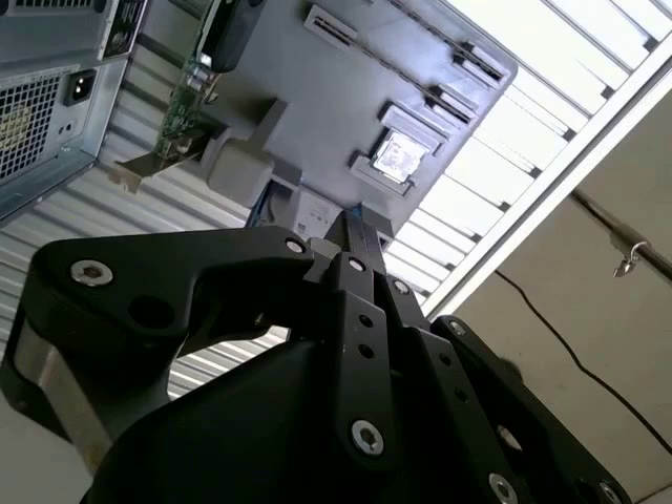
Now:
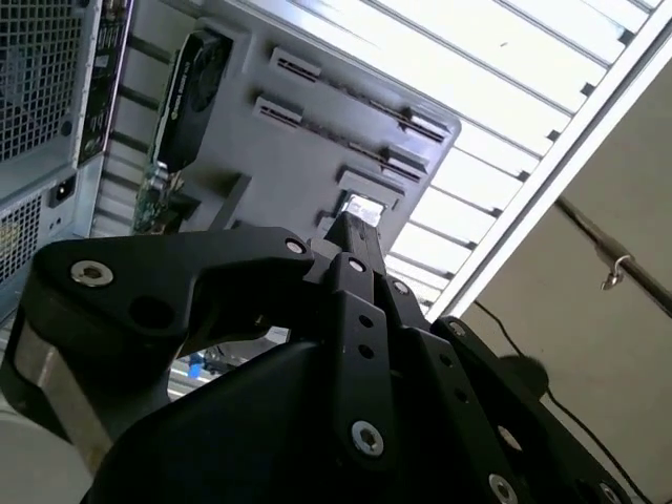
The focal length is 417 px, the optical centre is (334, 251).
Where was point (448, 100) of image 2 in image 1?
[508, 40]
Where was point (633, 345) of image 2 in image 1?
[607, 355]
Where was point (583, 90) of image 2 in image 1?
[645, 45]
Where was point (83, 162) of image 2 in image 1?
[108, 56]
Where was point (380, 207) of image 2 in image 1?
[421, 150]
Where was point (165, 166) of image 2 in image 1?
[208, 62]
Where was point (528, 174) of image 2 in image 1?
[574, 133]
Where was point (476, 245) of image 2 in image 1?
[509, 206]
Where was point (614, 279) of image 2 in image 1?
[627, 267]
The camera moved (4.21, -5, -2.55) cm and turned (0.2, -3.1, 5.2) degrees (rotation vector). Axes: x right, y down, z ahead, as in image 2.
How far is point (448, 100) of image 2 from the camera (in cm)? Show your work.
Match in image 1: (508, 40)
Lens distortion: small
Without the rotation = (508, 40) rotated by (-0.2, 3.1, -5.2) degrees = (514, 21)
Shift in y = 21 - 100 = -79 px
Pixels from centre = 21 - 251 = -230 px
Depth = (focal length * move down - pixels from centre * move ahead) / shift = (417 * (-5) - (-230) * (-2.55)) / (-79) = (-2085 - 586.5) / (-79) = -2671.5 / (-79) = 33.8 cm
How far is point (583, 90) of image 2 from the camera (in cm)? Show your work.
Match in image 1: (645, 45)
Lens distortion: small
Without the rotation = (645, 45) rotated by (-0.2, 3.1, -5.2) degrees = (660, 9)
Shift in y = 9 - 90 = -81 px
Pixels from centre = 9 - 251 = -242 px
Depth = (focal length * move down - pixels from centre * move ahead) / shift = (417 * (-5) - (-242) * (-2.55)) / (-81) = (-2085 - 617.1) / (-81) = -2702.1 / (-81) = 33.4 cm
